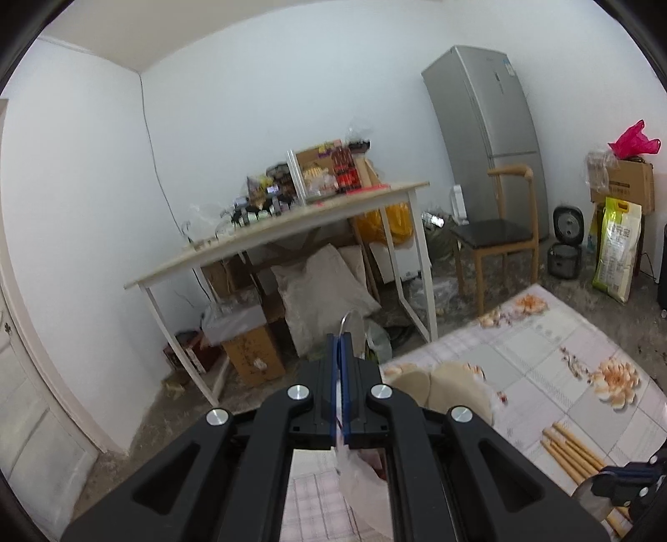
Does the spot at pixel 427,193 sit beyond the 20 feet mark from the camera? Return a boolean.
false
distance from camera to the spot at pixel 491,216? Use a full sentence.
Measured from the camera, the spot at pixel 491,216 is 5.4 feet away.
For my depth test, please say which of the spot at pixel 431,95 and the spot at pixel 219,301 is the farther object. Use a full sentence.
When the spot at pixel 431,95 and the spot at pixel 219,301 are compared by camera distance, the farther is the spot at pixel 431,95.
What's the length of the vector from the spot at pixel 219,301 to the spot at pixel 491,216? Use a full sentence.
The 3D distance between the spot at pixel 219,301 and the spot at pixel 491,216 comes to 6.3 feet.
How far off is the spot at pixel 205,409 from whoever took this picture? Use a full sentence.
The distance between the camera and the spot at pixel 205,409 comes out to 3.5 feet.
depth from camera for the spot at pixel 318,76
Use a full sentence.
The distance between the lens and the spot at pixel 318,76 is 5.4 feet.
